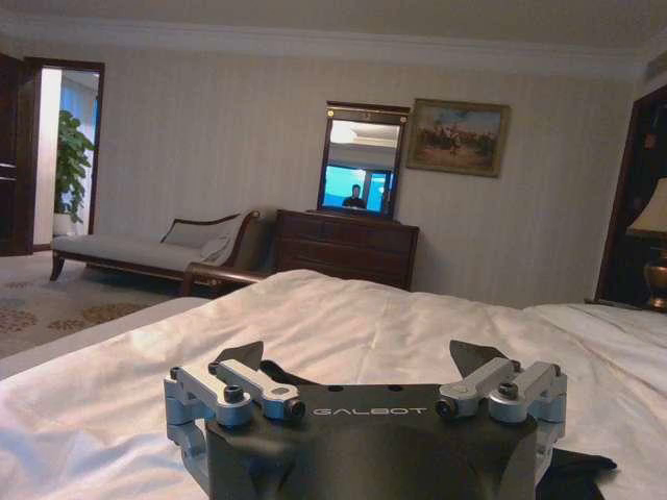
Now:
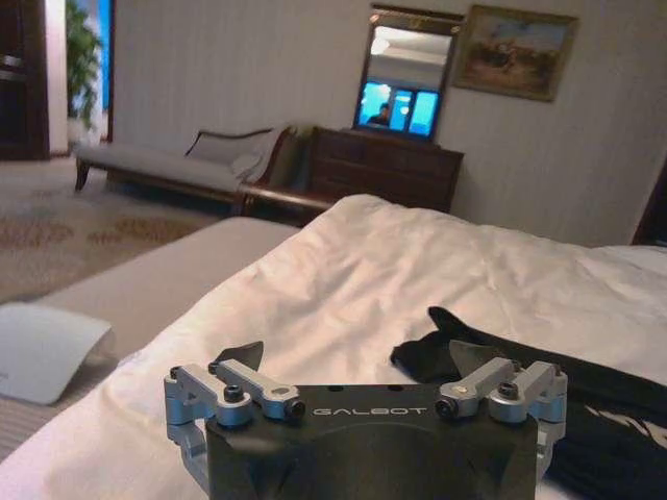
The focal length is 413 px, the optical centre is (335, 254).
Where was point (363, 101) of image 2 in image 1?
[326, 185]
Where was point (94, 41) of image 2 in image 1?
[84, 144]
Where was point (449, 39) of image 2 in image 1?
[398, 127]
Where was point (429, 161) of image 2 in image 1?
[387, 237]
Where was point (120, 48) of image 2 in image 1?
[103, 146]
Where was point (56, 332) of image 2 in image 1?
out of view
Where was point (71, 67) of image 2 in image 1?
[61, 167]
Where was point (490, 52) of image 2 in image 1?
[436, 137]
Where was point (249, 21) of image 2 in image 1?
[220, 121]
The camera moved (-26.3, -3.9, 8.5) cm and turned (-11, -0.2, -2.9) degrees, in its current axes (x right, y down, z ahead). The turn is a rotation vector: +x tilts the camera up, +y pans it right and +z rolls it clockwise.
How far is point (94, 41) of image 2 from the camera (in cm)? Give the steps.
Match in image 1: (84, 144)
Lens distortion: small
With the camera's turn undone = (84, 144) rotated by (11, 0.2, 2.9) degrees = (75, 40)
Disparity in x = 75 - 94 = -19 px
Pixels from centre = 75 - 335 = -260 px
Depth = (focal length × move right - pixels from centre × move ahead) / disparity = (413 × (-26.3) - (-260) × 8.5) / (-19) = (-10861.9 - (-2210)) / (-19) = -8651.9 / (-19) = 455.4 cm
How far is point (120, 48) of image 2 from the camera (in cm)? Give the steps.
Match in image 1: (103, 146)
Lens distortion: small
With the camera's turn undone = (103, 146) rotated by (11, 0.2, 2.9) degrees = (96, 43)
Disparity in x = 96 - 120 = -24 px
Pixels from centre = 96 - 335 = -239 px
Depth = (focal length × move right - pixels from centre × move ahead) / disparity = (413 × (-26.3) - (-239) × 8.5) / (-24) = (-10861.9 - (-2031.5)) / (-24) = -8830.4 / (-24) = 367.9 cm
